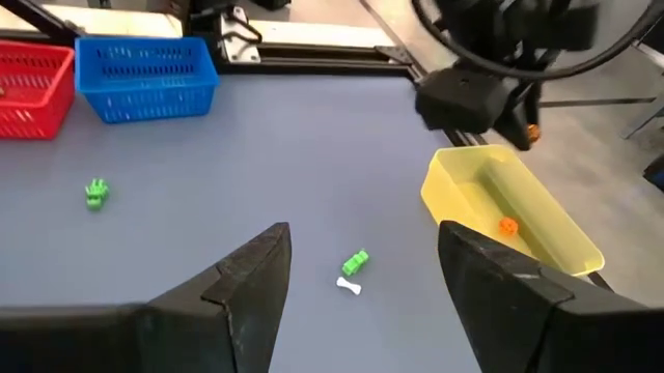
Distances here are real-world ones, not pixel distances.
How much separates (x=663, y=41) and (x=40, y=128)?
5.21m

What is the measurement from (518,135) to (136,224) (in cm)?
38.2

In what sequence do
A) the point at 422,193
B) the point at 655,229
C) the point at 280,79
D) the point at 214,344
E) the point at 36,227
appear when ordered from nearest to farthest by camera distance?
the point at 214,344, the point at 36,227, the point at 422,193, the point at 280,79, the point at 655,229

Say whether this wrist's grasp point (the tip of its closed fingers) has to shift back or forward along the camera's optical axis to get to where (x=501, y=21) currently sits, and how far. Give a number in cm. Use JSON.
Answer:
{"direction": "forward", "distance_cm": 15.2}

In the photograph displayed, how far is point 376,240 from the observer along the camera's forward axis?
39.0 cm

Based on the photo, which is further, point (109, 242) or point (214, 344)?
point (109, 242)

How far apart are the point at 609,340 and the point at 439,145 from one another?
516 mm

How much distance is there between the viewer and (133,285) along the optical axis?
0.30 m

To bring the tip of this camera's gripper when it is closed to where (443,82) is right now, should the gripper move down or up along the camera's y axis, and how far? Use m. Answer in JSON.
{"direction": "up", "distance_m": 0.102}

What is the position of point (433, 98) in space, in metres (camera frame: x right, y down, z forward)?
(0.082, -0.068, 0.266)

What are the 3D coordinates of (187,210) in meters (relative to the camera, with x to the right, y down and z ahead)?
(-0.153, 0.028, 0.361)

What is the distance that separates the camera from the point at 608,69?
341.2 cm

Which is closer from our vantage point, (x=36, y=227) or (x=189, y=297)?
(x=189, y=297)

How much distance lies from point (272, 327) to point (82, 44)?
0.51 metres

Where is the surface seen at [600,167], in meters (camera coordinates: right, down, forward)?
(1.762, -0.116, 2.170)

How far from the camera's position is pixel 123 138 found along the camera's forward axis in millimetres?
409

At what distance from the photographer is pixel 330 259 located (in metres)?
0.36

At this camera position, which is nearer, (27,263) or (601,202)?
(27,263)

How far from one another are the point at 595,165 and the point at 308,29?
7.578 ft

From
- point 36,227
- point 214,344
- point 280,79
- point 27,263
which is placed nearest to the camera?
point 214,344

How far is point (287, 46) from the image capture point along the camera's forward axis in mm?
615

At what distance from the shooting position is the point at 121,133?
41.3 cm

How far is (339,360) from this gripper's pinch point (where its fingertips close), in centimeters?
23.2

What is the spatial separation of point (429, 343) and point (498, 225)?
0.20 metres

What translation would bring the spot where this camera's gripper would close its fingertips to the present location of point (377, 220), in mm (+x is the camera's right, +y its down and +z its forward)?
(47, 24, 301)

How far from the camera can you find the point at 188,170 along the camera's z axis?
0.40 m

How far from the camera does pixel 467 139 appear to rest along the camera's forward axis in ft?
1.74
